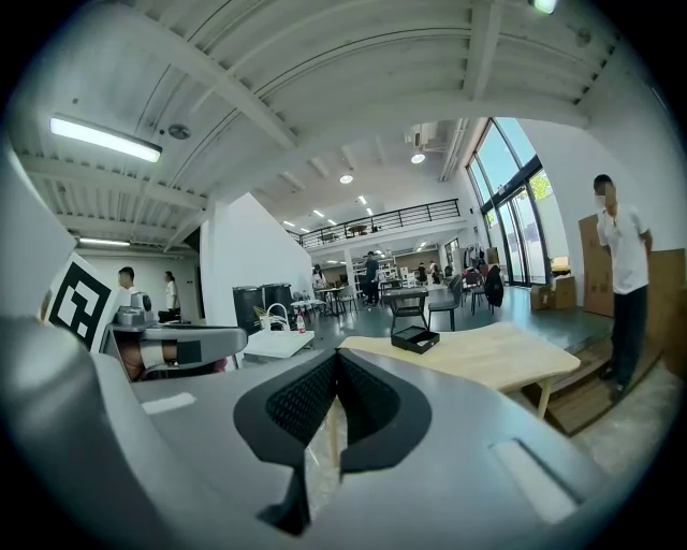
point column 244, row 190 z-depth (m): 1.84
nearest pick (point column 429, row 226, point column 258, row 174): point column 258, row 174
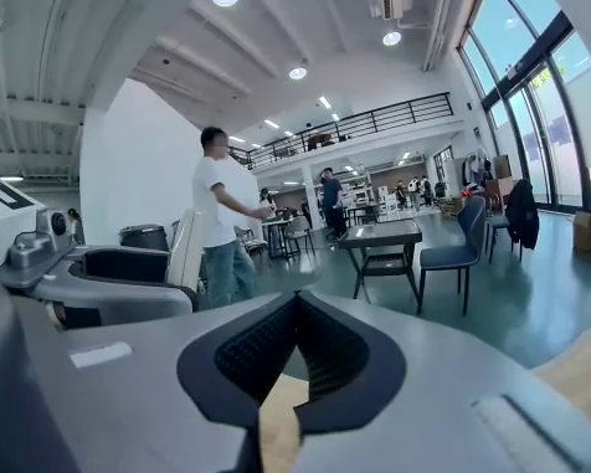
point column 255, row 142 z-depth (m): 7.13
nearest pick (point column 467, row 124, point column 153, row 193): point column 153, row 193
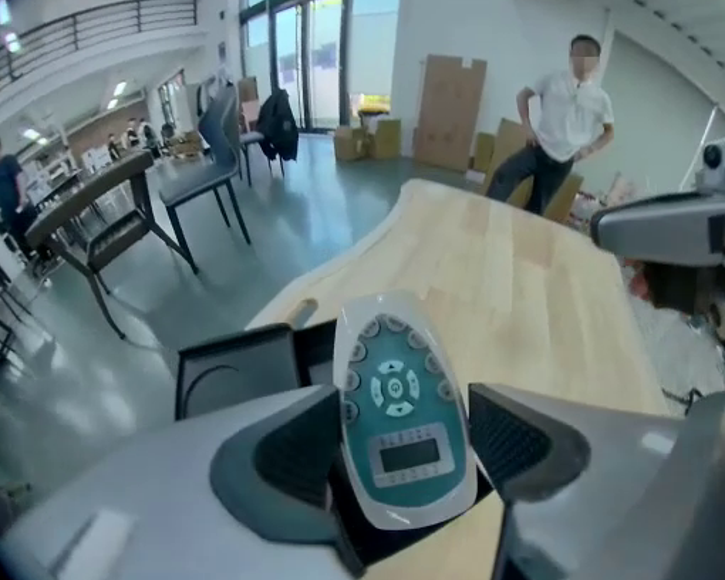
point column 307, row 378 z-depth (m): 0.24
nearest pick (point column 289, row 181, point column 434, row 211): point column 434, row 211
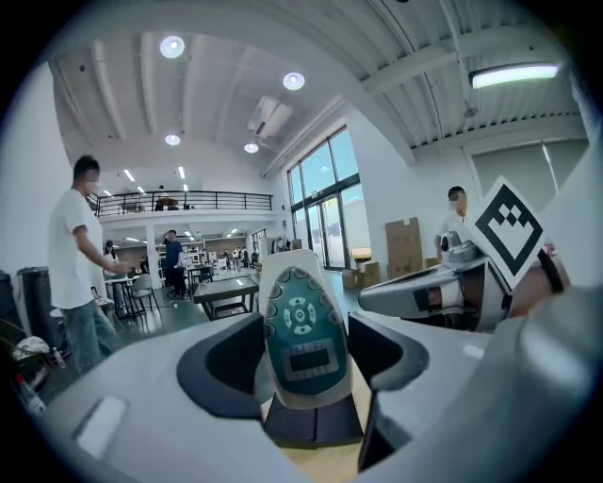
point column 239, row 141 z-depth (m): 4.85
nearest pick (point column 265, row 208, point column 418, row 170): point column 418, row 170
